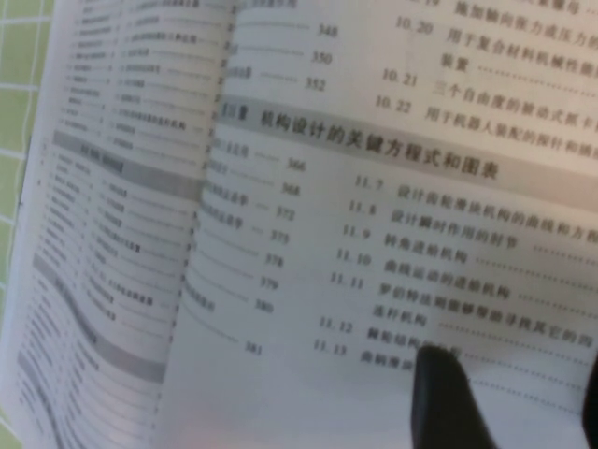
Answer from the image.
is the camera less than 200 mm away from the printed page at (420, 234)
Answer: yes
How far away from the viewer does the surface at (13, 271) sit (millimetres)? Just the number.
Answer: 330
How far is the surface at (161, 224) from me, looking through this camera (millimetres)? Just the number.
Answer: 200
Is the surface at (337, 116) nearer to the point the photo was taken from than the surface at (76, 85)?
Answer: yes
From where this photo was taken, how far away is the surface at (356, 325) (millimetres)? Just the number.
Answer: 141
